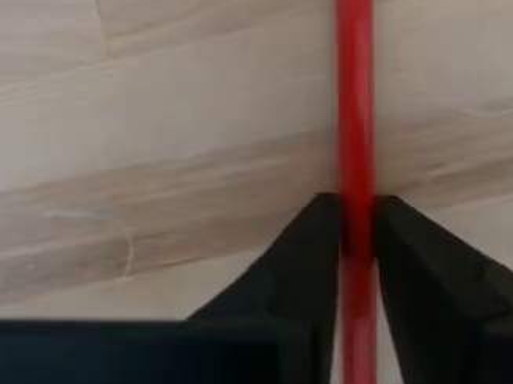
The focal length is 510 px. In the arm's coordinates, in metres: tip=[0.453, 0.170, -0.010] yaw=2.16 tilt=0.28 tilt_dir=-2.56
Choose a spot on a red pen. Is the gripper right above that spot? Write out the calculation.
Red pen: pixel (352, 79)
Going straight down, the gripper lands at: (353, 214)
Error right in the image: about -0.001 m
Error up in the image: about 0.029 m
Image right, in the arm's axes = (cos(yaw), sin(yaw)) = (cos(2.16), sin(2.16)) = (-0.556, 0.831)
Image up, in the arm's axes = (-sin(yaw), cos(yaw)) = (-0.831, -0.556)
Move = error right * image right + error up * image up = -0.001 * (-0.556, 0.831) + 0.029 * (-0.831, -0.556) = (-0.024, -0.017) m
New position = tip + move = (0.453, 0.170) + (-0.024, -0.017) = (0.429, 0.153) m
Distance to move = sqrt((-0.024)^2 + (-0.017)^2) = 0.029 m
Lined up (within 0.02 m)? 0.029 >= 0.02, so no
